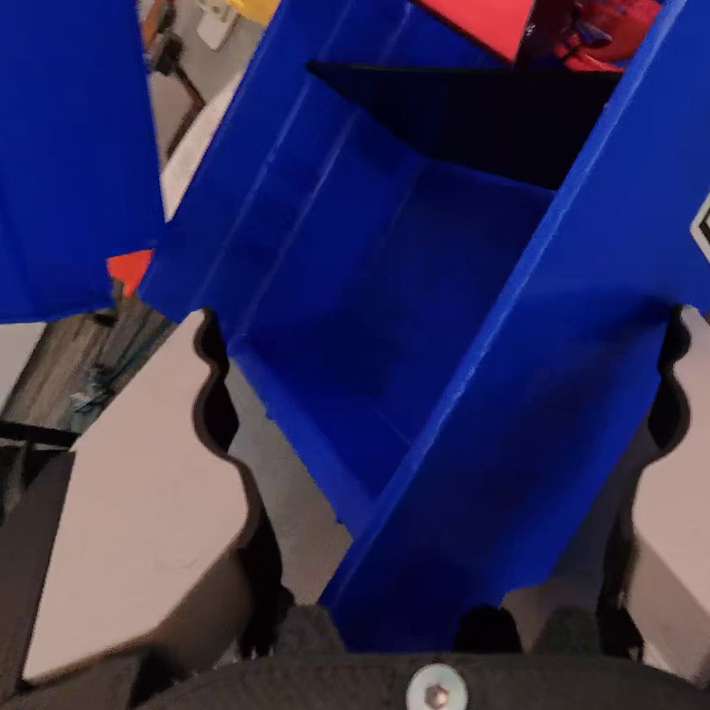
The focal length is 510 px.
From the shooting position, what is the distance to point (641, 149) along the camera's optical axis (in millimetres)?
91

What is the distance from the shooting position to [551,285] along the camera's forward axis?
0.096 m

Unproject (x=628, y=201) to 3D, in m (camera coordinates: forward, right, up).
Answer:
(0.096, 0.057, 0.032)

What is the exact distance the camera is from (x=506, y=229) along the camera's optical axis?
224 millimetres

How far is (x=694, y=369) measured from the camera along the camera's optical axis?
0.297ft

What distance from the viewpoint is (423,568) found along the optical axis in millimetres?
116

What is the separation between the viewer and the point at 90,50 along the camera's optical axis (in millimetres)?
176

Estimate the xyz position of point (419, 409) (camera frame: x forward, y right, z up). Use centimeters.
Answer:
(23.3, 3.3, -2.5)

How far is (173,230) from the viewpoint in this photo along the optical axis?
25.4cm

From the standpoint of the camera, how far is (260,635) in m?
0.214

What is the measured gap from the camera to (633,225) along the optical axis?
100mm

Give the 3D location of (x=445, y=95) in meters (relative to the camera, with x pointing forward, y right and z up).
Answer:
(0.177, 0.035, 0.093)
